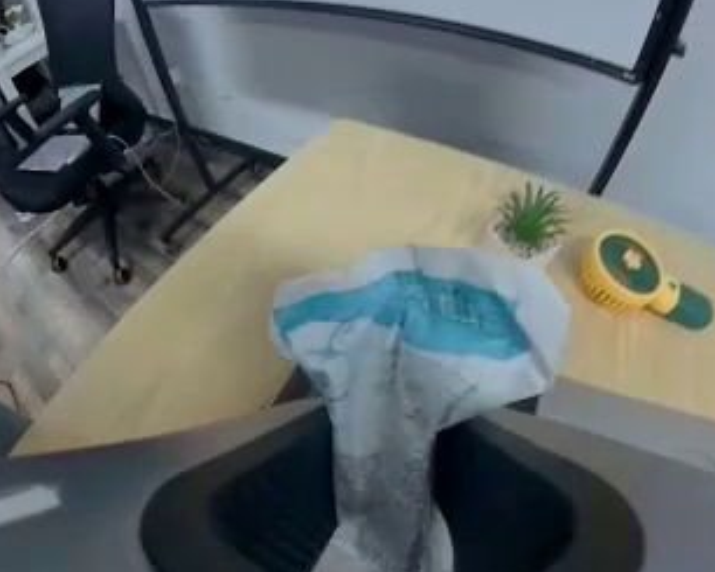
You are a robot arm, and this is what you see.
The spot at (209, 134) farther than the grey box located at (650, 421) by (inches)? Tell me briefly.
About 55.6 inches further away.

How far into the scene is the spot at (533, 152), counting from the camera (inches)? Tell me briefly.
It's about 32.8 inches away.

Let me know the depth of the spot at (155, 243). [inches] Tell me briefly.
The camera is 56.6 inches from the spot at (155, 243).

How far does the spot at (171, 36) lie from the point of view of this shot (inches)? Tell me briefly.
About 48.2 inches from the camera.

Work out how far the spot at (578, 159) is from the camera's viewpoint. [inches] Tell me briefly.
30.4 inches, roughly.

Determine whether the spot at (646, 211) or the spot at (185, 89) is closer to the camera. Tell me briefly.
Pretty sure it's the spot at (646, 211).

